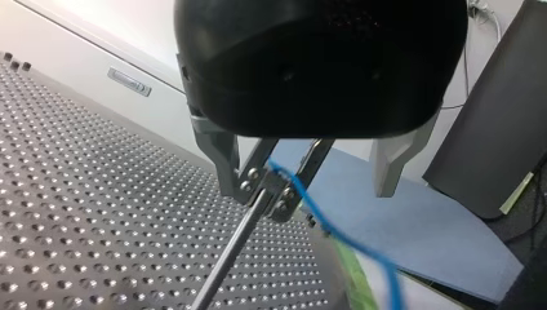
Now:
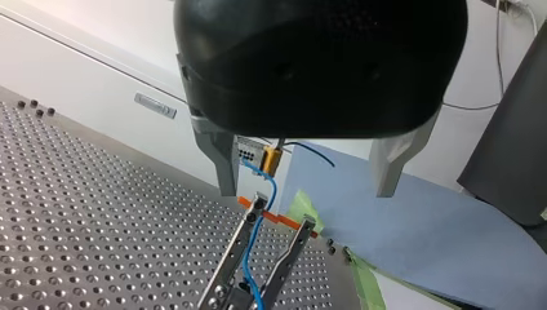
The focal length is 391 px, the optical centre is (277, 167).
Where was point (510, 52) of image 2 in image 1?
[475, 55]
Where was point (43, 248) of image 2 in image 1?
[31, 180]
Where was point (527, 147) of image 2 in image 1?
[489, 146]
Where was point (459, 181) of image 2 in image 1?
[425, 177]
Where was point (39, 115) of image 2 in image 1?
[14, 67]
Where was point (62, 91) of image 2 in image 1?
[29, 60]
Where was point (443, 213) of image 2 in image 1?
[411, 203]
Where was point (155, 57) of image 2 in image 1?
[130, 34]
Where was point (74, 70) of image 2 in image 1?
[44, 39]
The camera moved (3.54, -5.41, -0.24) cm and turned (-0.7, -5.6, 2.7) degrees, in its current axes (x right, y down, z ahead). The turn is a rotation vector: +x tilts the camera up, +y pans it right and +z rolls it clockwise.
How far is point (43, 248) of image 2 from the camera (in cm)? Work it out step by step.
Same point in image 1: (31, 180)
Lens distortion: small
With the camera's turn undone = (31, 180) rotated by (0.7, 5.6, -2.7) degrees = (82, 185)
Disparity in y = 185 - 248 = -63 px
Pixels from centre = 185 - 167 = 18 px
Depth = (focal length * move down - pixels from centre * move ahead) / disparity = (391 * (-5.41) - 18 * (-0.24)) / (-63) = (-2115.31 - (-4.32)) / (-63) = -2110.99 / (-63) = 33.5 cm
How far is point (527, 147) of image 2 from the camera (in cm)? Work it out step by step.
Same point in image 1: (489, 146)
Lens distortion: small
With the camera's turn undone = (489, 146) rotated by (0.7, 5.6, -2.7) degrees = (540, 128)
Disparity in y = 128 - 147 = -19 px
Pixels from centre = 128 - 167 = -39 px
Depth = (focal length * move down - pixels from centre * move ahead) / disparity = (391 * (-5.41) - (-39) * (-0.24)) / (-19) = (-2115.31 - 9.36) / (-19) = -2124.67 / (-19) = 111.8 cm
